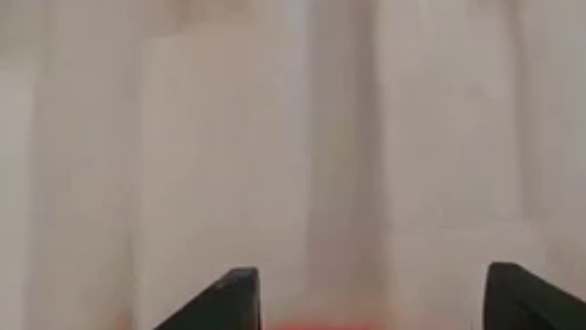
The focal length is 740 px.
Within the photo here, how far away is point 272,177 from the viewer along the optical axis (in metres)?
0.25

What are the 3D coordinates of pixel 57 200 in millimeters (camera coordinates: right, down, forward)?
(-90, 13, 279)

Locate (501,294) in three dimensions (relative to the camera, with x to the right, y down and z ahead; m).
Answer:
(0.028, 0.017, 0.097)

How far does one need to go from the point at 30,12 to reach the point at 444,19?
16.7cm

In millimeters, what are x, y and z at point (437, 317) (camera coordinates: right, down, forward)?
(45, 48, 227)

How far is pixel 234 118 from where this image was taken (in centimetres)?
26.1

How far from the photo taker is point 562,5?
0.757 feet

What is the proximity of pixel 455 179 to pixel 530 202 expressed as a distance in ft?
0.08

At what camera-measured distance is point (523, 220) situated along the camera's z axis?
224 millimetres

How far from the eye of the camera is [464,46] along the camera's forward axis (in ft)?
0.78

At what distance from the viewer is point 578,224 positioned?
8.61 inches

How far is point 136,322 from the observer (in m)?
0.26

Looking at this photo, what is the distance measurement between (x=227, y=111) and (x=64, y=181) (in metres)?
0.07

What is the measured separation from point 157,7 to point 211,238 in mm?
91

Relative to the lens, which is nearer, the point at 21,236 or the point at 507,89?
the point at 507,89

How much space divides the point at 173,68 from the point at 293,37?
0.05 metres

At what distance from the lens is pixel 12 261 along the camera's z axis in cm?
28.1

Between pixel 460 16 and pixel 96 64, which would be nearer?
pixel 460 16

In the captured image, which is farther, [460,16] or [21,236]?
[21,236]

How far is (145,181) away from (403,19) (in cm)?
10.9

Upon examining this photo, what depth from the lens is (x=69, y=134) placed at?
282 millimetres
